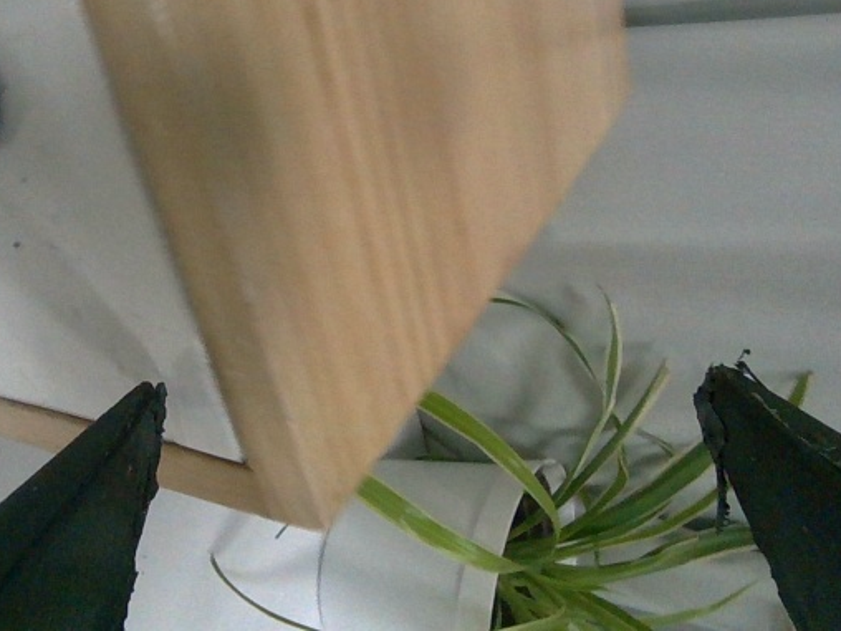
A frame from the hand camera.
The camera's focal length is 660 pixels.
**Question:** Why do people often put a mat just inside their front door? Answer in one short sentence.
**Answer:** It lets people wipe dirt and water off their shoes before walking through the home.

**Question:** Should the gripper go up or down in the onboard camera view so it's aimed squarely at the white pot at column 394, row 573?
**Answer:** Down

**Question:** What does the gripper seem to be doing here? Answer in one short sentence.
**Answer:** It seems to be moving near a wooden object, with its jaws open and empty.

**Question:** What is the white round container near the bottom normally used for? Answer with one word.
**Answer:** Planting

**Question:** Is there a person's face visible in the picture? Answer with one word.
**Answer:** No

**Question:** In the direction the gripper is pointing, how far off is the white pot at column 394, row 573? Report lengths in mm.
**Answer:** 168mm

